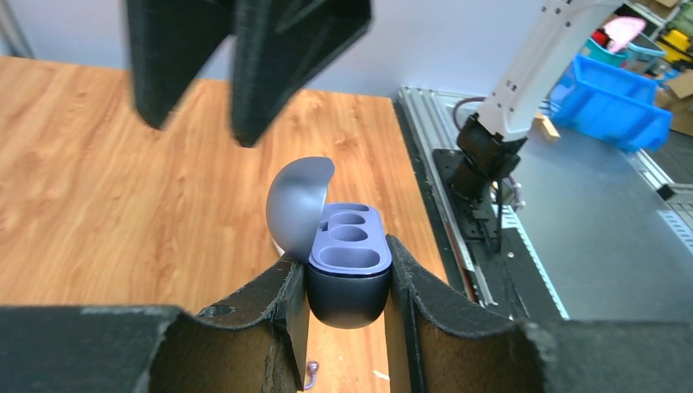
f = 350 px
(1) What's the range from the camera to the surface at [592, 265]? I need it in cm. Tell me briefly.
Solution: Seen from the camera, the surface at [592, 265] lies at a depth of 56.3 centimetres.
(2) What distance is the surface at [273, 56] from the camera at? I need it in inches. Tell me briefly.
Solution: In this image, the depth of the surface at [273, 56] is roughly 4.4 inches.
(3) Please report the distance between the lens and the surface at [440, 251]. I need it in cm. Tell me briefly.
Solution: From where the picture was taken, the surface at [440, 251] is about 52.4 centimetres away.
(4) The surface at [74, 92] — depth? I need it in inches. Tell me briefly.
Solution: The distance from the camera to the surface at [74, 92] is 22.7 inches.
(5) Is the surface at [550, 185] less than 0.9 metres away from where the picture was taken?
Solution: Yep
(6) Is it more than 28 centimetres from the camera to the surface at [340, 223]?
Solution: Nope
